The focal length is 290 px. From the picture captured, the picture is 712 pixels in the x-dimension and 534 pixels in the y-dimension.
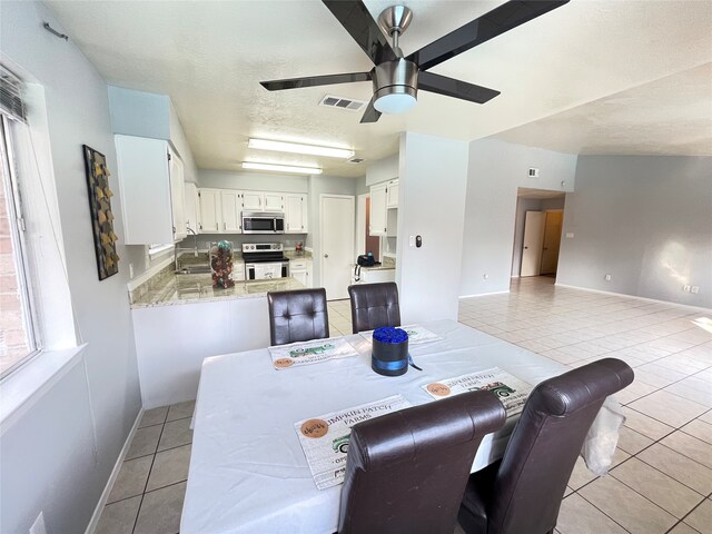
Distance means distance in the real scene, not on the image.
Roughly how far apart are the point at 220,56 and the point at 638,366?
4605 mm

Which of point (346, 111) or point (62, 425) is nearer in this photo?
point (62, 425)

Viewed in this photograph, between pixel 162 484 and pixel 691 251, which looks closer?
pixel 162 484

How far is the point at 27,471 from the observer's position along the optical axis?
1017 mm

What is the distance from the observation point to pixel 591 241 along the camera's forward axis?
6.32 m

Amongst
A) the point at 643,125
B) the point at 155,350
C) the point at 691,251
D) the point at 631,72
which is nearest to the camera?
the point at 631,72

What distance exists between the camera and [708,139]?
13.6 feet

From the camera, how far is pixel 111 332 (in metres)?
1.82

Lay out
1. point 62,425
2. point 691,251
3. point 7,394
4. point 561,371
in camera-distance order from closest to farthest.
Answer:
point 7,394, point 62,425, point 561,371, point 691,251

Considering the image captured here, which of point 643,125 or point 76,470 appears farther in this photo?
point 643,125

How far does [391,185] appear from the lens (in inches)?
159

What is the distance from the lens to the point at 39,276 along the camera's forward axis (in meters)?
1.30

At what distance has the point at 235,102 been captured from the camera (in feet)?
7.73

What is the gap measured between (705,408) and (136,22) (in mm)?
4642

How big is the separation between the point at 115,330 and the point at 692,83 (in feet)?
16.5

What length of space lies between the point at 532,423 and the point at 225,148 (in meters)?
4.04

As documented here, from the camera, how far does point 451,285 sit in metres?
3.73

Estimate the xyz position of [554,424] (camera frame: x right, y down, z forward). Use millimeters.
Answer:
(595, 472, 883)

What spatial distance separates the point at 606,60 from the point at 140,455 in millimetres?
3732

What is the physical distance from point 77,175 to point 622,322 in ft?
20.8

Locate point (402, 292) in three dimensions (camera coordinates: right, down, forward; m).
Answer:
(0.54, 0.29, 3.44)

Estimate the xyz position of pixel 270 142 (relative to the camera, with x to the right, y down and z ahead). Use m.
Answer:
(-0.98, -1.42, 3.38)

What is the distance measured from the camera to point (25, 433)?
1.02 metres
